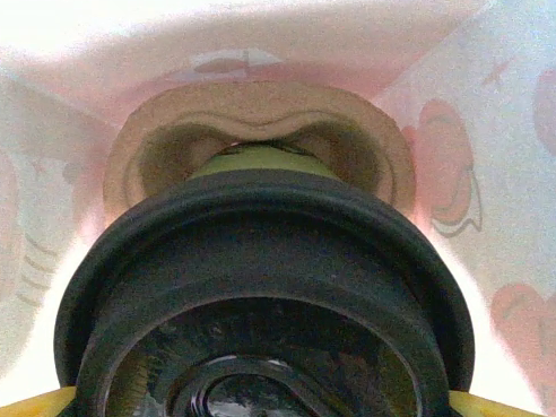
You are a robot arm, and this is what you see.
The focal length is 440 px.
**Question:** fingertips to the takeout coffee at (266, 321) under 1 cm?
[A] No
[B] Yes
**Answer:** A

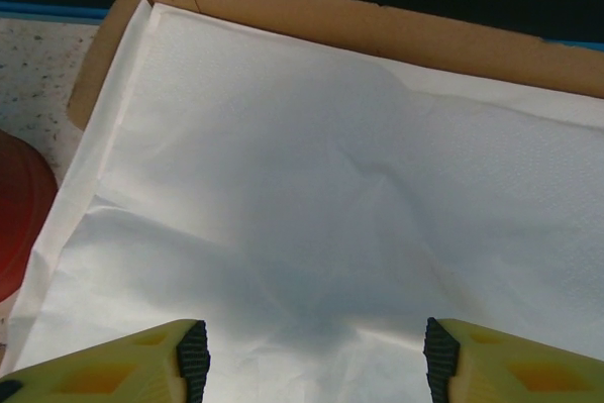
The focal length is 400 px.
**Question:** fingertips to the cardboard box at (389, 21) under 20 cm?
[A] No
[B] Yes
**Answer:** B

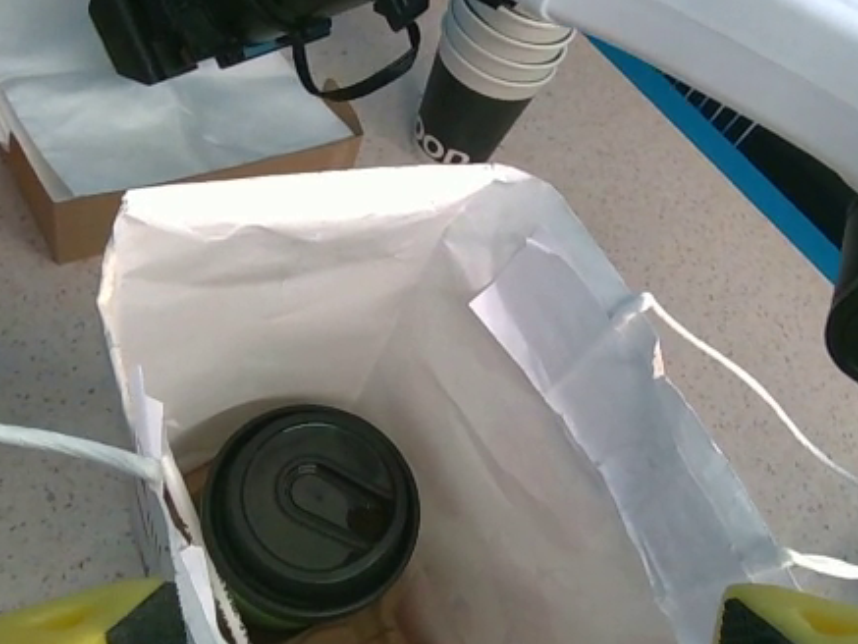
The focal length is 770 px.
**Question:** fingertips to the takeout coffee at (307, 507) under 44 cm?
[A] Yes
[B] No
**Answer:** A

